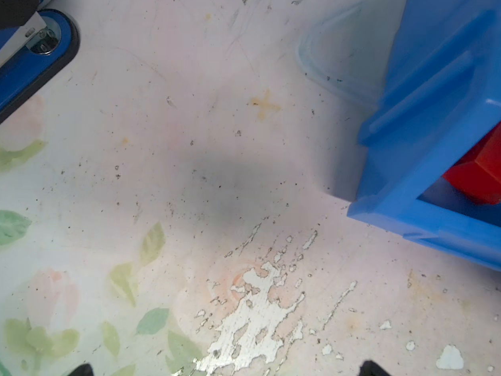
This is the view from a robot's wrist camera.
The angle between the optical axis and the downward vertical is 12 deg.
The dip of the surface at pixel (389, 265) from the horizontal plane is 0 deg.
